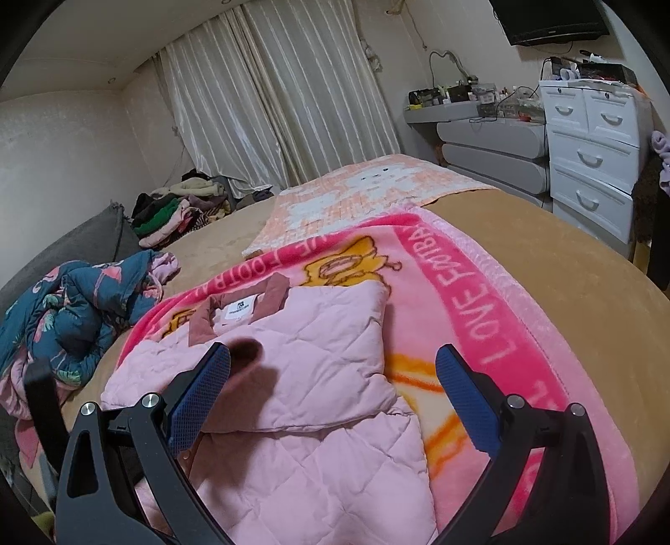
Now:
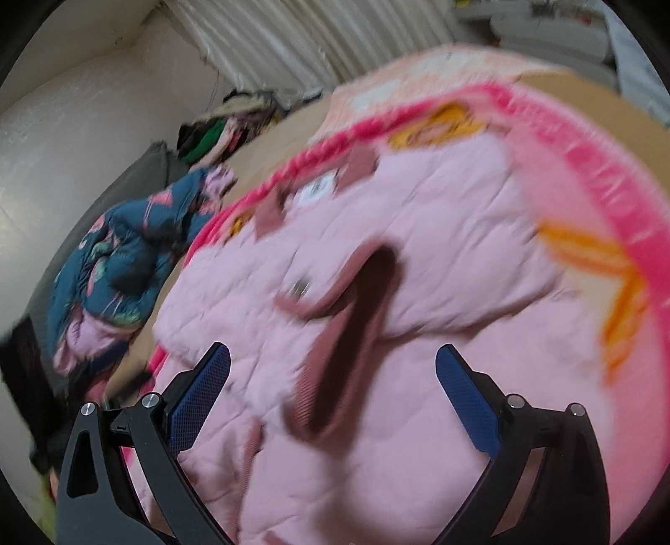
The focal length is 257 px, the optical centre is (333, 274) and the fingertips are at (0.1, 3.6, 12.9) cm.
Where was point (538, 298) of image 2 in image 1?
[368, 417]
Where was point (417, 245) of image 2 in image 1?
[290, 375]
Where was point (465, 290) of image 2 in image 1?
[315, 408]
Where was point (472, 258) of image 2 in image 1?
[324, 387]
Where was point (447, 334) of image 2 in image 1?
[305, 435]
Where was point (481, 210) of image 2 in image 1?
[337, 354]
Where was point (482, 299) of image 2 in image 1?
[324, 416]
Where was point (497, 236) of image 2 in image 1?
[345, 373]
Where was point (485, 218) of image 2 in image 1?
[338, 361]
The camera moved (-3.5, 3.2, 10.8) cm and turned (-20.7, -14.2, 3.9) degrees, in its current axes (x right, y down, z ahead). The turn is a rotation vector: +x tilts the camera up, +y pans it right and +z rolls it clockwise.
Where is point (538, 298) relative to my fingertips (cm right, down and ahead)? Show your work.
Same point in image 1: (368, 417)
Lens distortion: too large to triangulate
Depth ≈ 12.9 cm
Right of the camera ≈ 13.6 cm
Down from the camera ≈ 1.5 cm
From the fingertips = (right, down, depth) - fingertips = (13.6, 1.5, 12.9) - (0.1, 3.6, 12.9) = (13.5, -2.1, 0.0) cm
Between the fingers? no
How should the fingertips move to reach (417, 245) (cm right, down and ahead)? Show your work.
Same point in image 1: (290, 375)
Lens distortion: too large to triangulate
Depth ≈ 18.2 cm
Right of the camera ≈ 6.3 cm
Down from the camera ≈ -2.2 cm
From the fingertips = (right, down, depth) - fingertips = (6.3, -2.2, 18.2) - (0.1, 3.6, 12.9) = (6.2, -5.8, 5.3) cm
Between the fingers? no
